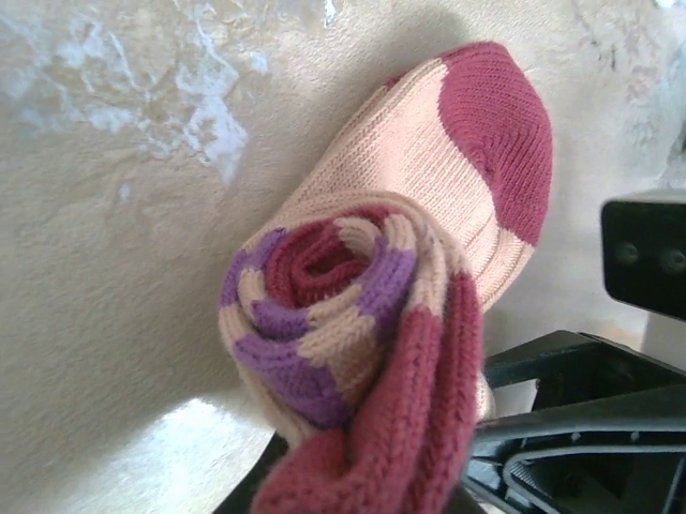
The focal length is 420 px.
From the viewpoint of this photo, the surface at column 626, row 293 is 6.2 inches away.
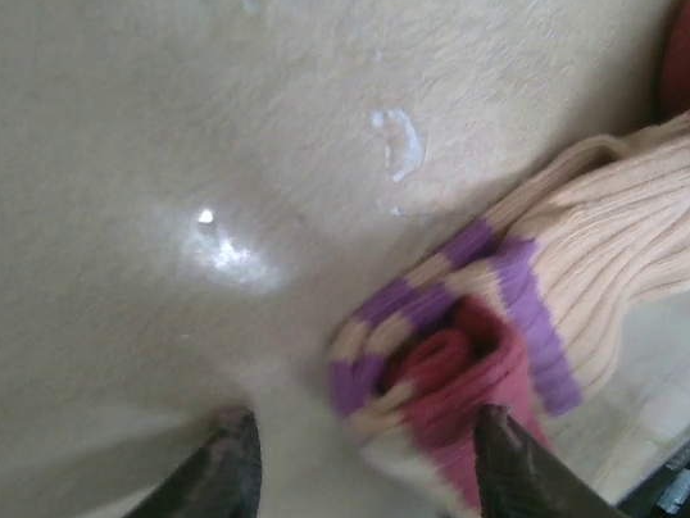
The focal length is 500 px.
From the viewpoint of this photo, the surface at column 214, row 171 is 2.8 inches away.
